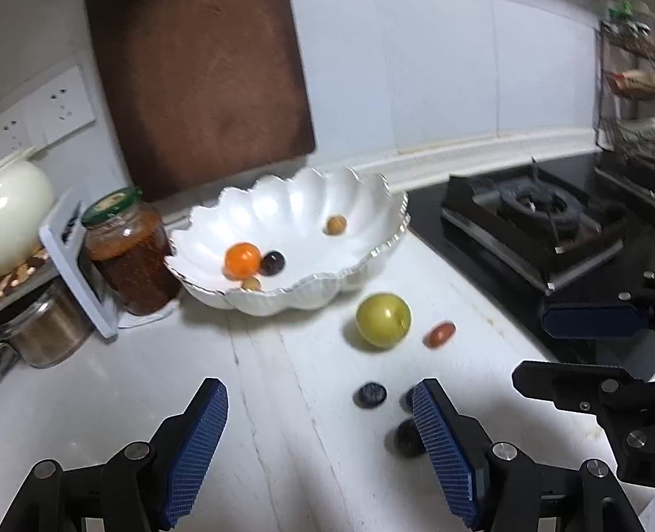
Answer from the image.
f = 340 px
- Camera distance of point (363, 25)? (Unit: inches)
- about 17.1 inches
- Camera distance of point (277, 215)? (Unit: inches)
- about 19.7 inches
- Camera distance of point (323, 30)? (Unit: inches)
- about 16.6 inches
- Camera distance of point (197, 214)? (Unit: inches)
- about 17.3 inches
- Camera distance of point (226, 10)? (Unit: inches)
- about 13.4 inches
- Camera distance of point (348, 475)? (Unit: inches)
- about 8.2 inches
